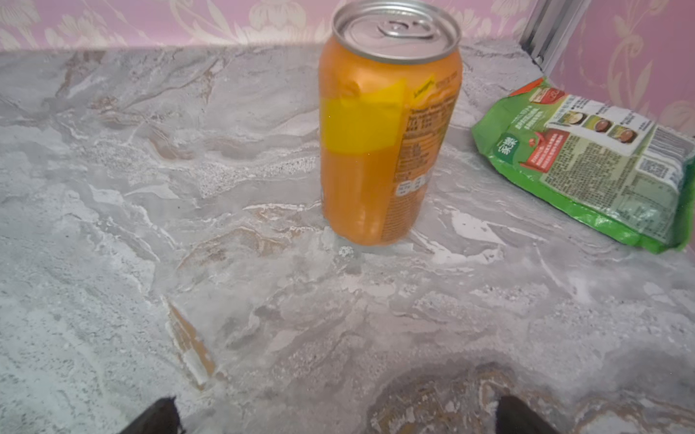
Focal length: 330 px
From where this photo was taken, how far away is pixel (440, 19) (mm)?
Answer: 146 millimeters
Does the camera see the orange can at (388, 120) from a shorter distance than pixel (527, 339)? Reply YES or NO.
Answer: YES
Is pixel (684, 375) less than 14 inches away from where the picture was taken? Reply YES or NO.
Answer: YES
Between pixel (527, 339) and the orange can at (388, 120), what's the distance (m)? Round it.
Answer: 0.14 meters
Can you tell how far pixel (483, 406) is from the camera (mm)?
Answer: 163 millimeters
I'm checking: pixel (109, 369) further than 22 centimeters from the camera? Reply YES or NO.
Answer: NO
